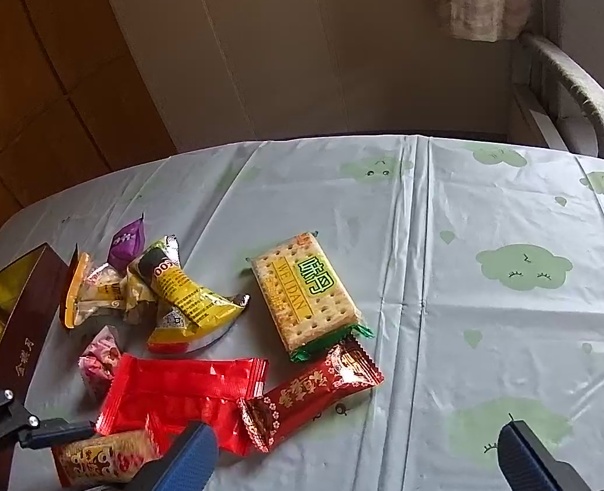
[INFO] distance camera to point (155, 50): 124.9 centimetres.
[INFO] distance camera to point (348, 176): 33.5 centimetres.
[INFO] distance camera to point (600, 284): 18.9 centimetres.
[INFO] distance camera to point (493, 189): 27.9 centimetres.
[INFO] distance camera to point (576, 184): 26.2 centimetres.
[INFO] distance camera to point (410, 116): 120.8 centimetres.
